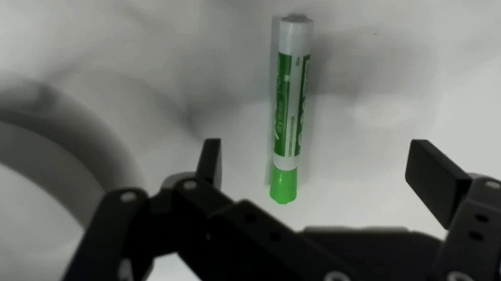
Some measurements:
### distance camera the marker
18.2 cm

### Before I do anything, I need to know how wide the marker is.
1.7 cm

